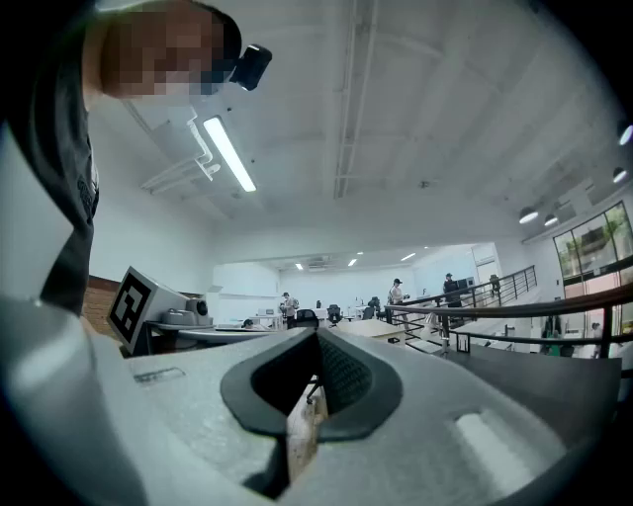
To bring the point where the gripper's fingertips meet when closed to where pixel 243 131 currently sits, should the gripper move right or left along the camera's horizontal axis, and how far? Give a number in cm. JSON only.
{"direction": "left", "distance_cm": 100.3}

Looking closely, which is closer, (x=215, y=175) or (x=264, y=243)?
(x=215, y=175)

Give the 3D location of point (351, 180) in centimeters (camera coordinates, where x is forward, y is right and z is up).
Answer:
(285.6, 68.3, 152.4)

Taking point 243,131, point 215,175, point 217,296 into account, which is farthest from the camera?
point 217,296

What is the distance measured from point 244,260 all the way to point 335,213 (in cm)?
212.4

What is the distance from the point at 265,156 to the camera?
2.004m

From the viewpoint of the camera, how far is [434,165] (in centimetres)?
236.5

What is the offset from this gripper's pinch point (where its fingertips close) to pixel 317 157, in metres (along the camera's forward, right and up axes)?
(2.064, -0.002, 1.619)

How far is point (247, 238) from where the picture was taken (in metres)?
2.954

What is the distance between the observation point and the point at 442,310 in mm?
1230

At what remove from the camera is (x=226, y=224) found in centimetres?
304.0

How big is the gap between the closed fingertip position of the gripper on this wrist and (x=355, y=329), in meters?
2.353

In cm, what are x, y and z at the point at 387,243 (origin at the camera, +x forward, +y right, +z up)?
(294.2, 143.2, 21.7)

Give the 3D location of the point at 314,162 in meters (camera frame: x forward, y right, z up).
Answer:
(2.256, -0.075, 1.527)

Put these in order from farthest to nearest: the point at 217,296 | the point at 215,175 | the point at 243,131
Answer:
the point at 217,296 > the point at 215,175 > the point at 243,131

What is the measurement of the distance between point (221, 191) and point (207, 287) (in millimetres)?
1941

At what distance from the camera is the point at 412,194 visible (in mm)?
3071

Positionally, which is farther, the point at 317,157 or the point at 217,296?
the point at 217,296

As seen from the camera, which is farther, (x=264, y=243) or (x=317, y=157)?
(x=264, y=243)

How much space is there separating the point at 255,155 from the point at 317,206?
1.554 m

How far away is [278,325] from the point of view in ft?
16.092

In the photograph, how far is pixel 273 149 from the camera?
75.64 inches

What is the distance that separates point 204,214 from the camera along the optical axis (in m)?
2.673

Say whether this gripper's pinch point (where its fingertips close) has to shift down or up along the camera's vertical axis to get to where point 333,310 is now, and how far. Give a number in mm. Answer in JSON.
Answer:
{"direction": "down", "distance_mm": 2006}

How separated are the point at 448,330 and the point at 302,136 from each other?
9.754 ft

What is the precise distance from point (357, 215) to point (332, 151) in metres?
1.417

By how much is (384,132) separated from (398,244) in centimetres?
213.0
